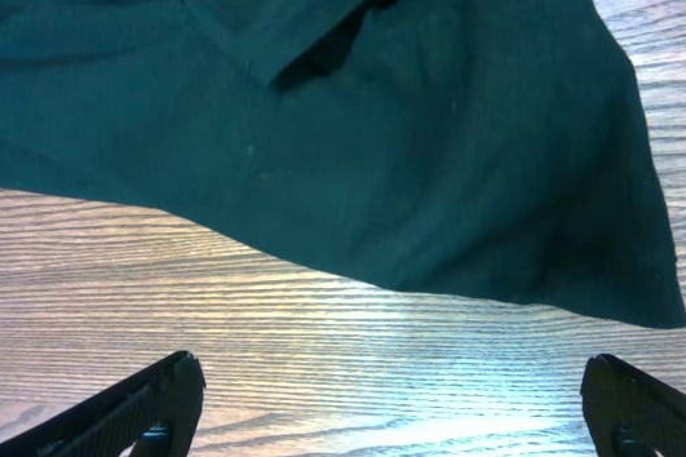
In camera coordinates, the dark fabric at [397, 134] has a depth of 193 millimetres.
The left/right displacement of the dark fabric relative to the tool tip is 2 millimetres to the right.
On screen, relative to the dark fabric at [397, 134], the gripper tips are lower.
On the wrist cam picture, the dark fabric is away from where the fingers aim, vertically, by 28 millimetres up.
